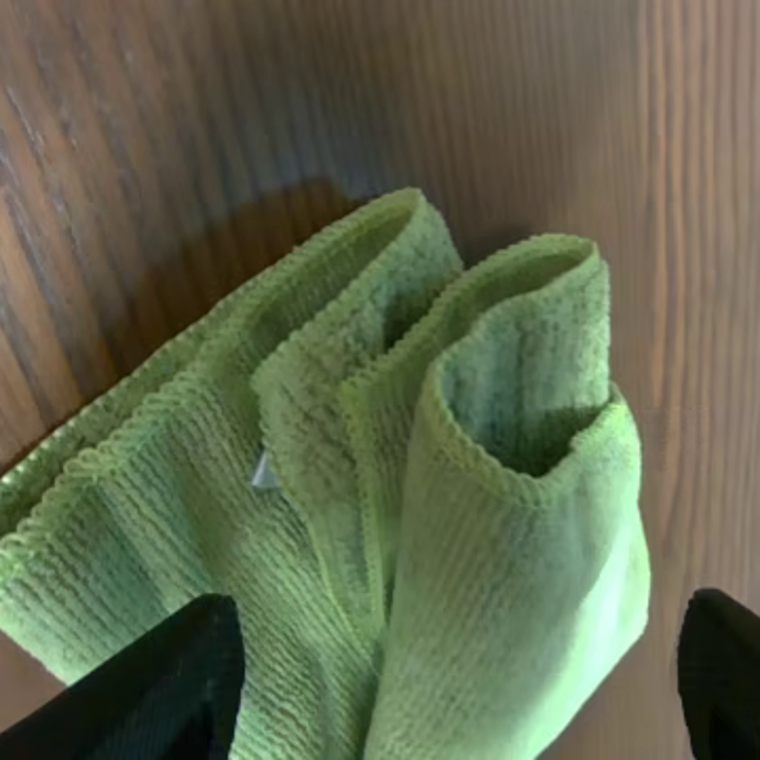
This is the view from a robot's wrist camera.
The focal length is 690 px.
How far forward of the tool tip is the cloth at [431, 571], along the tool axis?
1.1 inches.
Sideways move to line up with the cloth at [431, 571], please.
Left: 0.1 inches.
